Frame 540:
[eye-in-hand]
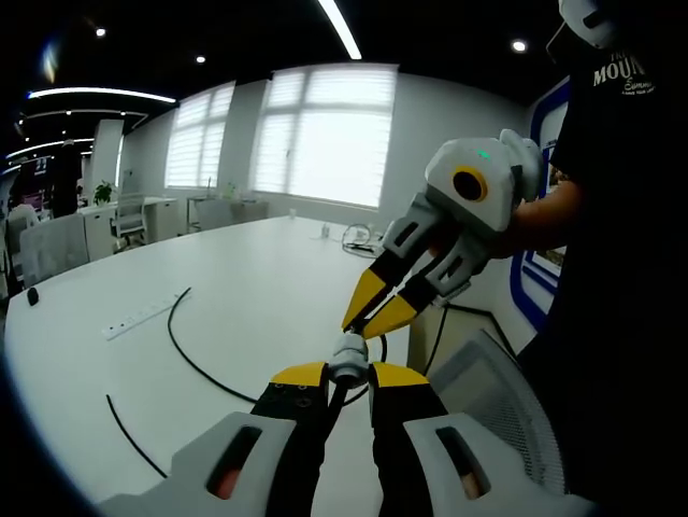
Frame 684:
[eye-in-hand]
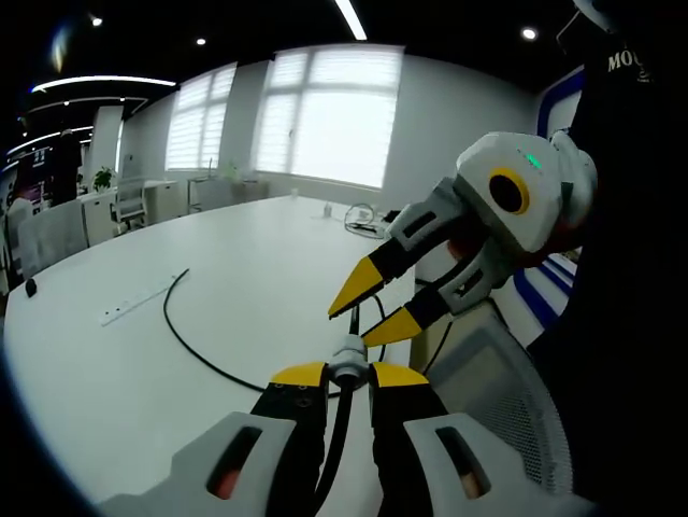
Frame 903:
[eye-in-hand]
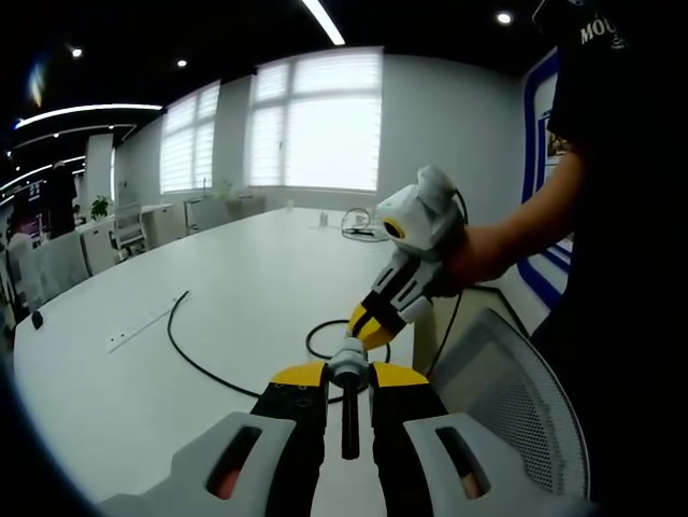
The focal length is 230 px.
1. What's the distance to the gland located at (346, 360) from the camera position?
0.112 meters
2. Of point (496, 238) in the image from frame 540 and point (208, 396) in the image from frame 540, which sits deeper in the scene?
point (208, 396) in the image from frame 540
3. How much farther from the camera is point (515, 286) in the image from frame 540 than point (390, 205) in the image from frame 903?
1.570 meters
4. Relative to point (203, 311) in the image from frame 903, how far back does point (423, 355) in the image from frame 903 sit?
1.002 meters
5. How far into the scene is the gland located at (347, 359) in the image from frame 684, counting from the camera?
0.105 meters
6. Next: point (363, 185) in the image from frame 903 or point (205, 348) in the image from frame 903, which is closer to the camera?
point (205, 348) in the image from frame 903
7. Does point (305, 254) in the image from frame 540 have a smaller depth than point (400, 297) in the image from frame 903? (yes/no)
no
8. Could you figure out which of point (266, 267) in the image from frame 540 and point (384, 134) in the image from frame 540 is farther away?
point (384, 134) in the image from frame 540
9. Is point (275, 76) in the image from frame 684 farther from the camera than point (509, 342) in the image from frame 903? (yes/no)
yes
